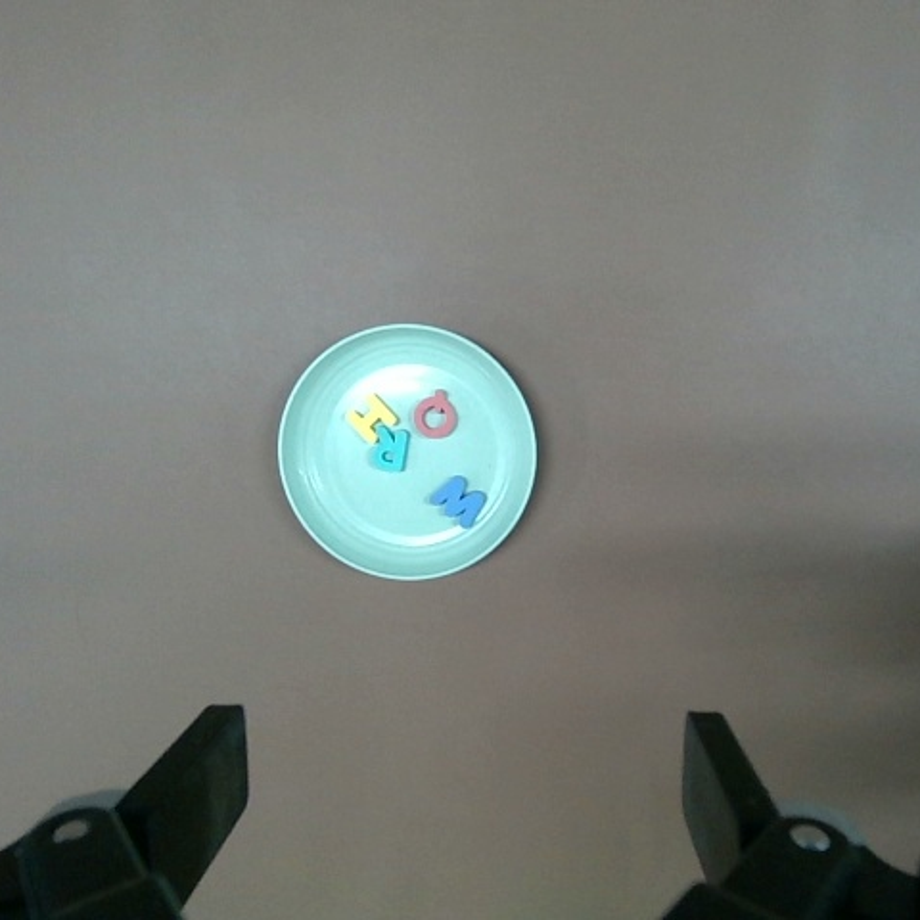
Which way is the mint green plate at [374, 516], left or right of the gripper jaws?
Left

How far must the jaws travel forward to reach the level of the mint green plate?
Approx. 17.2 in

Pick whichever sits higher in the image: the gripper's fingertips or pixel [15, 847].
The gripper's fingertips

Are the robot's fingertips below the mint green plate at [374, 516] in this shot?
Yes

